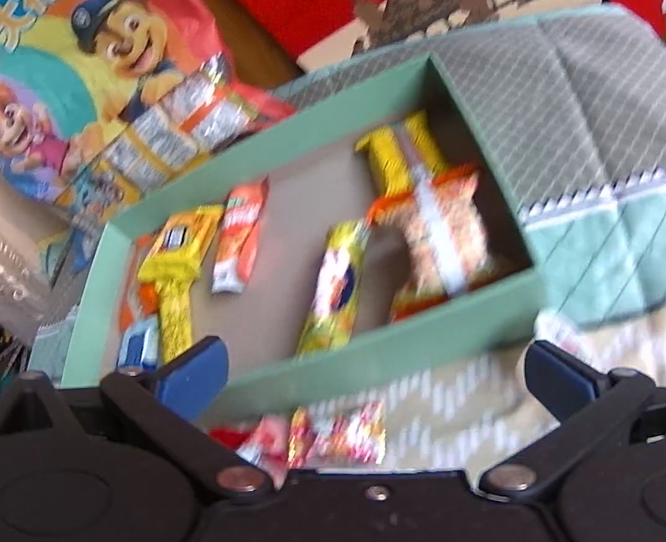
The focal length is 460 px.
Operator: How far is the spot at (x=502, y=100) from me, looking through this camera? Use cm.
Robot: approx. 35.7 cm
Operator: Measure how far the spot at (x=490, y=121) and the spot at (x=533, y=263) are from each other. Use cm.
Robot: approx. 18.6 cm
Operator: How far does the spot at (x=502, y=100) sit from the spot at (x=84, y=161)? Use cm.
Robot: approx. 46.1 cm
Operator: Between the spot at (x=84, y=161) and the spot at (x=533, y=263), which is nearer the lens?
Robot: the spot at (x=533, y=263)
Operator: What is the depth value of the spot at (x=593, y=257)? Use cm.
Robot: approx. 24.3 cm
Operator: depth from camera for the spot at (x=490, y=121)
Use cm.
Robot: approx. 35.0 cm
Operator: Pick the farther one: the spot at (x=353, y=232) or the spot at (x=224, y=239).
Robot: the spot at (x=224, y=239)
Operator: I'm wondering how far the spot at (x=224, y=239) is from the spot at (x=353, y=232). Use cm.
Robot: approx. 13.8 cm
